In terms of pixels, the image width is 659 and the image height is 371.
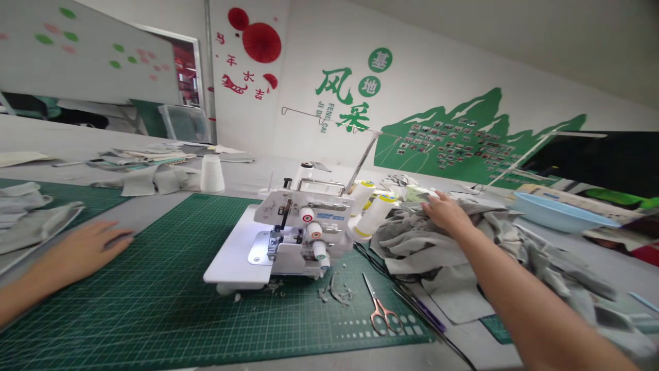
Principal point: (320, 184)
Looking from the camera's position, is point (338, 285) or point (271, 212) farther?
point (338, 285)

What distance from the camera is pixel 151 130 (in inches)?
80.72

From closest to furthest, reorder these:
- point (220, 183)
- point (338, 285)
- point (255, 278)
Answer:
point (255, 278) < point (338, 285) < point (220, 183)

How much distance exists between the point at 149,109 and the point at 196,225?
255.2 cm

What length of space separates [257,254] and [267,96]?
2.849m

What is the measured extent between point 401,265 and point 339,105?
3.030m

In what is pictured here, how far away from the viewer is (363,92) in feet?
8.392

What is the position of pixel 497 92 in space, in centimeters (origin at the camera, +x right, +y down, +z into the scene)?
(317.0, -218.2, 285.1)

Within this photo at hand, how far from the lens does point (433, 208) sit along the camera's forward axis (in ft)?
1.317

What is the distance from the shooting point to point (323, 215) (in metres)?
0.282

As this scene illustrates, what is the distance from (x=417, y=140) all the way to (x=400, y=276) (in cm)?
385.5

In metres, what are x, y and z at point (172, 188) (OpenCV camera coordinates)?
(-0.519, 0.018, 0.557)

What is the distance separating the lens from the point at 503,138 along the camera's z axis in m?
3.721

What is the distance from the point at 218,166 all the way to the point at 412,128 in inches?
140.27

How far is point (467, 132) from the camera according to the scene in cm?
344.8

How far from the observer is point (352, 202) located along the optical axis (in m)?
0.282

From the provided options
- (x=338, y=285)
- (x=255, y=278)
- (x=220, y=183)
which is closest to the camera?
(x=255, y=278)

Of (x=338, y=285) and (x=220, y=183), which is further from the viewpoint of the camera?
(x=220, y=183)

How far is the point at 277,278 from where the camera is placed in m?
0.332

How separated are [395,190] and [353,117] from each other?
8.088 ft

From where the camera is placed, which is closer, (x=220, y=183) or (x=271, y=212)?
(x=271, y=212)

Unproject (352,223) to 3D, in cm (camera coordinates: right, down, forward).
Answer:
(6.8, 11.0, 34.0)

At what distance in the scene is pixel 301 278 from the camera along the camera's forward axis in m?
0.345
